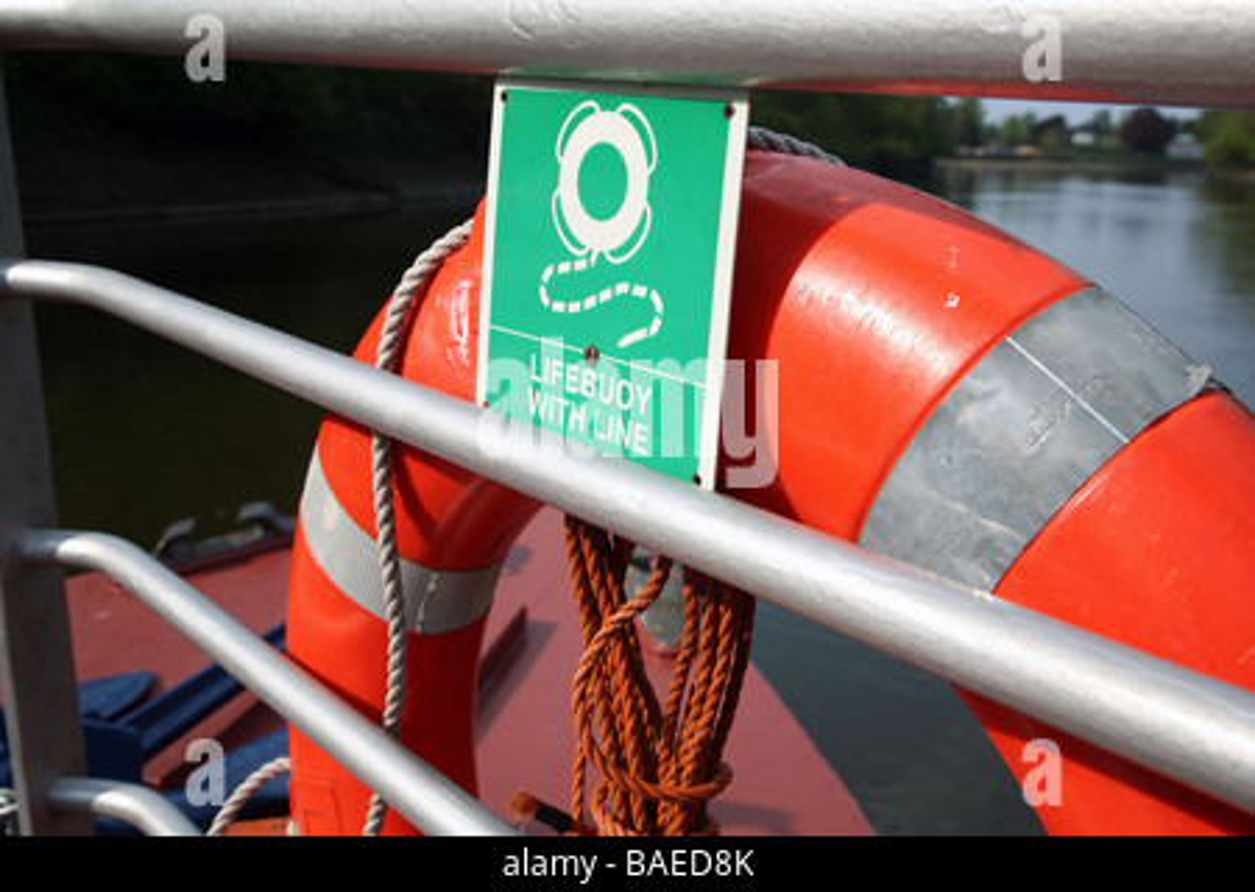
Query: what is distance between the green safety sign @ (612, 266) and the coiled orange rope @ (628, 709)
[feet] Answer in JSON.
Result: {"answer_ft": 1.3}
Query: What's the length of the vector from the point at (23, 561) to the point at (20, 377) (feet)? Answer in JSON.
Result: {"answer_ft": 0.6}
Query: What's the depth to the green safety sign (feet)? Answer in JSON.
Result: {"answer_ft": 4.1}
